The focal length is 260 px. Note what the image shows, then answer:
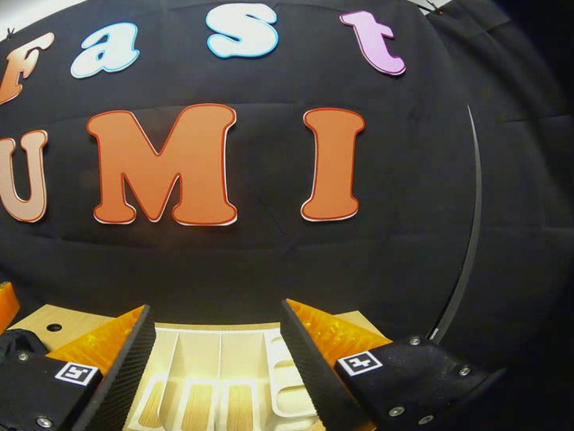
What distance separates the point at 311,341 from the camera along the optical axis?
0.109 m

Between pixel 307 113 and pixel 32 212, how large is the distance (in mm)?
821

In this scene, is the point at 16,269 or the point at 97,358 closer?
the point at 97,358

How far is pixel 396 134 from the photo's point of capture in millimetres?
639

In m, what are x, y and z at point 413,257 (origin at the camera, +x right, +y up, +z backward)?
(0.435, -0.156, -0.767)

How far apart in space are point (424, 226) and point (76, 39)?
1.236 meters

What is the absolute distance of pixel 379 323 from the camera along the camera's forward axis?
2.732 feet

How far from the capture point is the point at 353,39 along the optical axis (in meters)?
0.548

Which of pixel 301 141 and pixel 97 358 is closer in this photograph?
pixel 97 358

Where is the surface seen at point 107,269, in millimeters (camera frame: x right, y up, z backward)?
(-481, -182, -564)

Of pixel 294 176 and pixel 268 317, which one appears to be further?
pixel 268 317

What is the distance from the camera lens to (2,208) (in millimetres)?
418

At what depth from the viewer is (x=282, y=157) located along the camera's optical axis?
0.576 metres

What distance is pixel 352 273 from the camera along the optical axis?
73.3 cm

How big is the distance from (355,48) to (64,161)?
2.865 feet

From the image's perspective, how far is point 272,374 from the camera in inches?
13.30

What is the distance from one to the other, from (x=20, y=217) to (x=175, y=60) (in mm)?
705

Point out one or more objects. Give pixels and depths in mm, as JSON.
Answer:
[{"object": "table", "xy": [47, 327], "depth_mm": 452}, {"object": "white bookshelf", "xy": [205, 382], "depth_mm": 435}]
